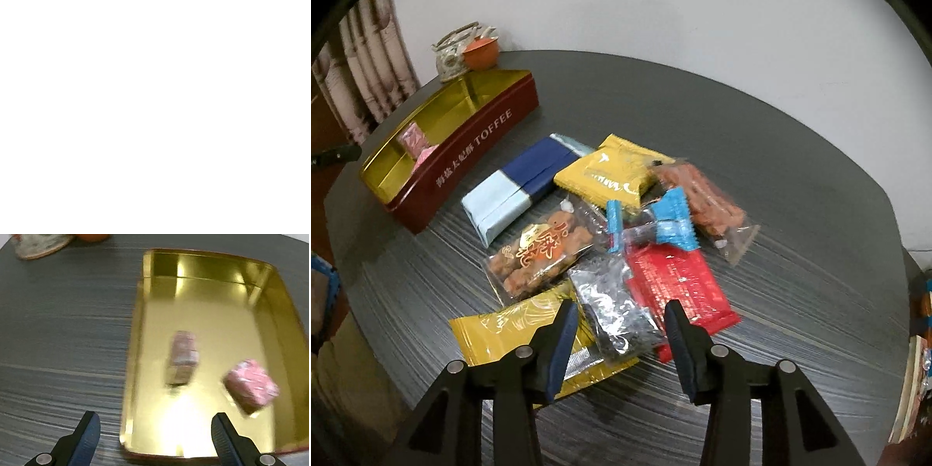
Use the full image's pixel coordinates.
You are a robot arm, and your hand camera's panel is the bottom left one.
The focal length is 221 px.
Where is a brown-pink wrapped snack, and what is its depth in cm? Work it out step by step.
Position in the image: (182, 355)
Edges: (168, 357), (197, 363)
Size in pixels = √((197 − 168)² + (363 − 357)²) = 30 px
Physical size ≈ 2.4 cm
Distance from the camera = focal length × physical size / size in pixels = 221 × 2.4 / 30 = 17.7 cm
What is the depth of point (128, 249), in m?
0.332
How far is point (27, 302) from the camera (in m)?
0.272
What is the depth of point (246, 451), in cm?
7.8
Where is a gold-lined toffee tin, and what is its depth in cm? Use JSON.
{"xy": [290, 315], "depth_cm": 21.8}
